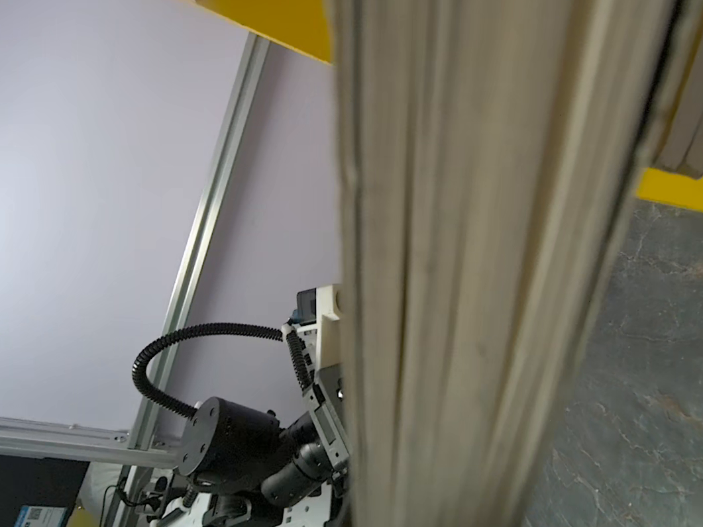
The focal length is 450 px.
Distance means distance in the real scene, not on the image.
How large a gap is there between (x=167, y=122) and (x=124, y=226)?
164 mm

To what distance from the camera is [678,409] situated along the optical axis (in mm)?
313

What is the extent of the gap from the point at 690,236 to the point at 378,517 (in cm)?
38.1

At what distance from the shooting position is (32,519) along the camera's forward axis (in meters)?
0.937

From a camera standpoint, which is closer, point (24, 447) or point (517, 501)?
point (517, 501)

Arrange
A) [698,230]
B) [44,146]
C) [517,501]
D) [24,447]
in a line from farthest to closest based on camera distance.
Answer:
[24,447]
[44,146]
[698,230]
[517,501]

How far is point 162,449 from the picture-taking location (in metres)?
0.862

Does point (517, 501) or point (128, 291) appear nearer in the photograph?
point (517, 501)

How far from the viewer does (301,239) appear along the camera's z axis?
0.770m

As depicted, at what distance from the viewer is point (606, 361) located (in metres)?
0.385

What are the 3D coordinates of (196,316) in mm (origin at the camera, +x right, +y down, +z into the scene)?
(-245, 76, 798)

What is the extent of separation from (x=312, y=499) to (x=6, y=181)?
57.6 centimetres

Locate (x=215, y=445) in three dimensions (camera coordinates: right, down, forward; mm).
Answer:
(-102, 131, 392)

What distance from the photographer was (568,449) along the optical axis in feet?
1.348

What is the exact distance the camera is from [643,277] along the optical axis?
0.361m

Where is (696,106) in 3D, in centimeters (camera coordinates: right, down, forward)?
(12.7, -5.4, 14.1)

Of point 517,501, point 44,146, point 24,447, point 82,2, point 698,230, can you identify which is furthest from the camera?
point 24,447

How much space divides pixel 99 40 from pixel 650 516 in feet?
2.582

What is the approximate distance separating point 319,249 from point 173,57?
1.122 feet

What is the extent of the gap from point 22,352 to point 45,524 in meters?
0.340

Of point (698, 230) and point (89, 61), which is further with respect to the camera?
point (89, 61)

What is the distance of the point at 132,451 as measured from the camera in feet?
2.761

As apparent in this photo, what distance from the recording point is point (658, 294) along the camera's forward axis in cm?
34.3
